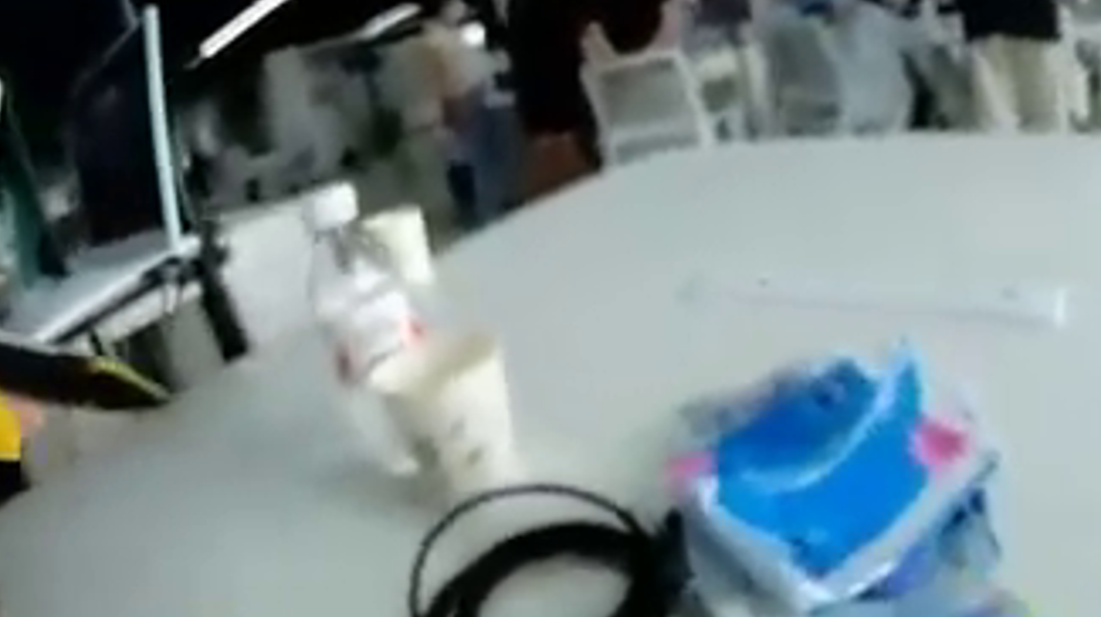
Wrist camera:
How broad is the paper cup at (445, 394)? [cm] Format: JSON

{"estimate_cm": 5.8}

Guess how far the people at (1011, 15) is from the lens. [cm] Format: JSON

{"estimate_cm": 204.9}

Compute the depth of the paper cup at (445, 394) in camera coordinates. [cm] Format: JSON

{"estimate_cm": 34.7}

